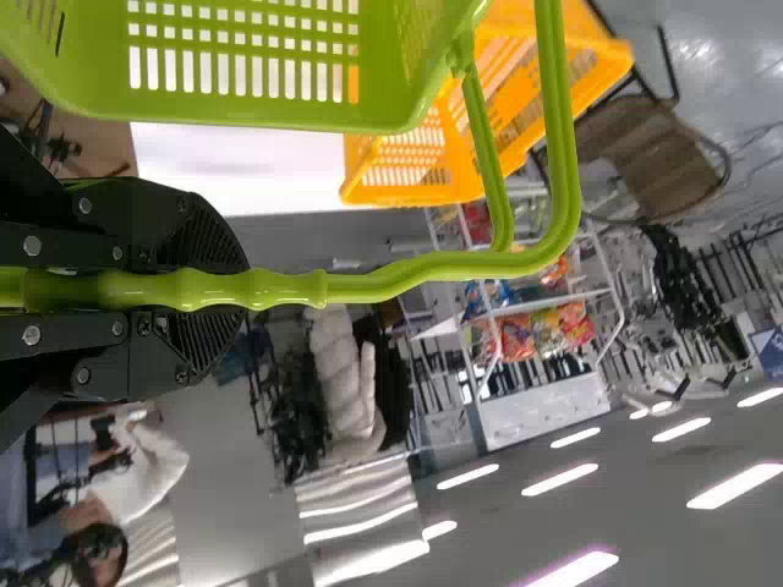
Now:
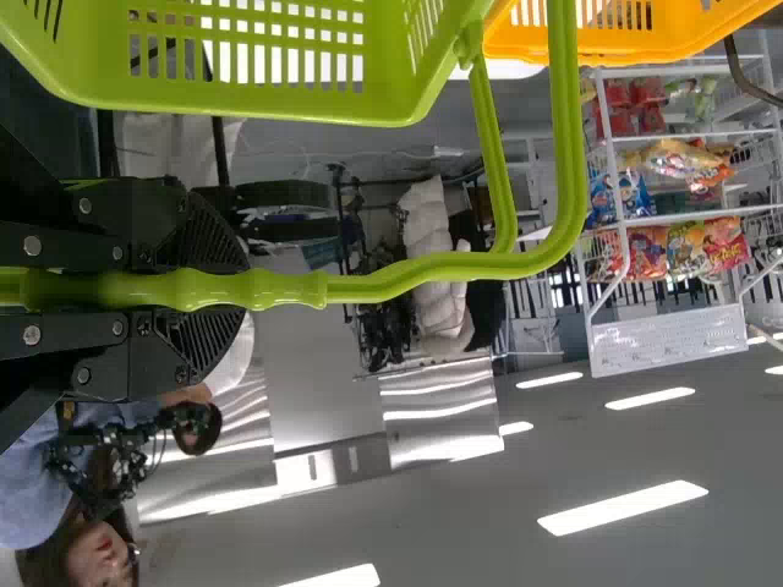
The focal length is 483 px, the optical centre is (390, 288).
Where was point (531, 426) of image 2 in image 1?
[455, 524]
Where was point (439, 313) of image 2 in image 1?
[351, 415]
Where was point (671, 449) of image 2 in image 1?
[583, 525]
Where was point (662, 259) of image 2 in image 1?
[529, 341]
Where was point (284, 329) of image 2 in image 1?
[191, 453]
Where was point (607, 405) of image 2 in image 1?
[522, 493]
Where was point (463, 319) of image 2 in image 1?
[374, 419]
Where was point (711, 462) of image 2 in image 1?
[619, 531]
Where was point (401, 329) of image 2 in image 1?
[315, 435]
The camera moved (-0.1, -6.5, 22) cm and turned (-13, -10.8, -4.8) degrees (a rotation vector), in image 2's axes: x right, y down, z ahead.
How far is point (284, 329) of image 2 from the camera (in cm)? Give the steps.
Same point in image 1: (191, 453)
Lens distortion: small
Without the rotation = (191, 453) rotated by (13, 10.8, 4.8) degrees = (290, 320)
Parallax in y = 320 - 329 = -9 px, too small to triangulate
Depth by eye: about 495.2 cm
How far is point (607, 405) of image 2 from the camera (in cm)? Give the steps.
Same point in image 1: (522, 493)
Lens distortion: small
Without the rotation = (522, 493) rotated by (13, 10.8, 4.8) degrees = (599, 396)
Parallax in y = 396 - 405 = -9 px, too small to triangulate
Depth by eye: about 611.6 cm
